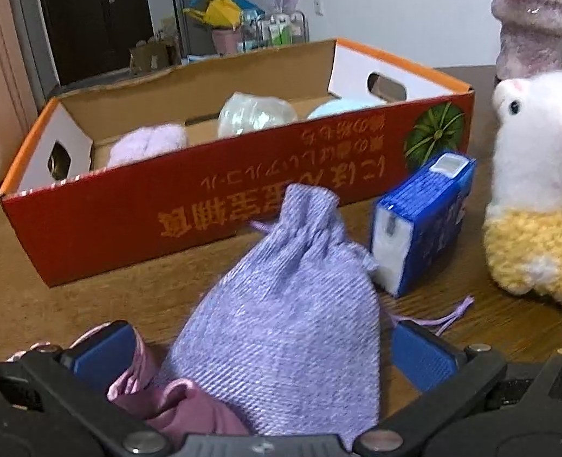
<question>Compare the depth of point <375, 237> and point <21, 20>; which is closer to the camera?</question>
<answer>point <375, 237></answer>
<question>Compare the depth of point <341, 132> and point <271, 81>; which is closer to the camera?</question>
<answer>point <341, 132></answer>
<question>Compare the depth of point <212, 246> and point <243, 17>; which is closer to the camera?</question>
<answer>point <212, 246></answer>
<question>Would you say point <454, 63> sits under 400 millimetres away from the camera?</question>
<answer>no</answer>
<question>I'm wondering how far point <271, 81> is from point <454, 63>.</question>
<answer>747 millimetres</answer>
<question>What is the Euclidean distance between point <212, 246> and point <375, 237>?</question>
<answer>106 millimetres</answer>
